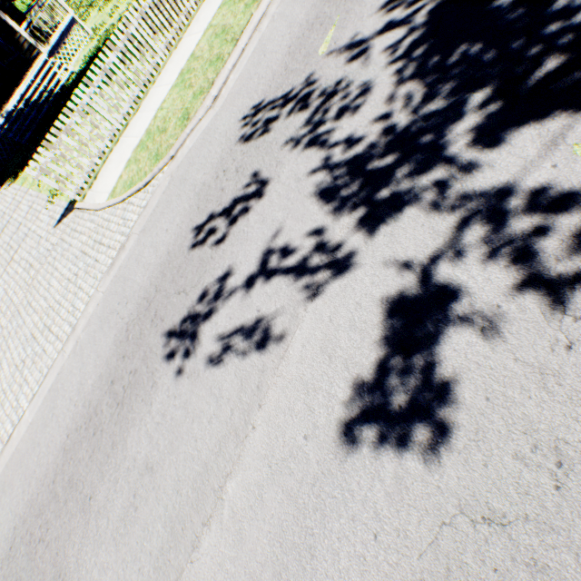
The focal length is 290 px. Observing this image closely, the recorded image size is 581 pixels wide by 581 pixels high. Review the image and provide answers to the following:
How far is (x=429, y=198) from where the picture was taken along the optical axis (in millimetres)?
3182

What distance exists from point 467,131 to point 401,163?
728 mm

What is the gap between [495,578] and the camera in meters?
2.00

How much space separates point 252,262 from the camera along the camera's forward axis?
4109 mm

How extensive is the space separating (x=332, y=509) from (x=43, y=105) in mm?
21999

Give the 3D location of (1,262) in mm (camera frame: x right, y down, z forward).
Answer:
(-9564, -916, 9609)

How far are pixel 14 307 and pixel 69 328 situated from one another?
11.4 ft

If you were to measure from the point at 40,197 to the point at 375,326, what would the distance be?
12.4 m

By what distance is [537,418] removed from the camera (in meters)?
2.18

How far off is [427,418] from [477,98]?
3531 millimetres

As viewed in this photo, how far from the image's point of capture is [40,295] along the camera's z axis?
280 inches

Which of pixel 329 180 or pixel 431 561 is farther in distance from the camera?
pixel 329 180

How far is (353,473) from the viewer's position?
103 inches

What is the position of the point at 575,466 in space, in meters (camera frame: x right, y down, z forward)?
(1.96, 1.21, 2.00)

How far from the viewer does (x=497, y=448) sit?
2225mm

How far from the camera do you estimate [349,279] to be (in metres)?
3.30

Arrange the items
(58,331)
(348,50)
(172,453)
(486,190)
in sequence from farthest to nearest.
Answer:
(58,331) > (348,50) > (172,453) > (486,190)

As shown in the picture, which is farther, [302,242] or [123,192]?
[123,192]

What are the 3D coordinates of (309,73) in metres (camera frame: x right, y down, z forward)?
(0.32, -3.78, 5.05)

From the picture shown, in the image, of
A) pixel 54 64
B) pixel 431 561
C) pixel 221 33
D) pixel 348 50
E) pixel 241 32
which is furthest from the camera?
pixel 54 64

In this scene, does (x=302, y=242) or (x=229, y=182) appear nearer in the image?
(x=302, y=242)

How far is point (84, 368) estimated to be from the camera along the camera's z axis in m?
5.17

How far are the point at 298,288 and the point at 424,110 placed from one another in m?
2.72
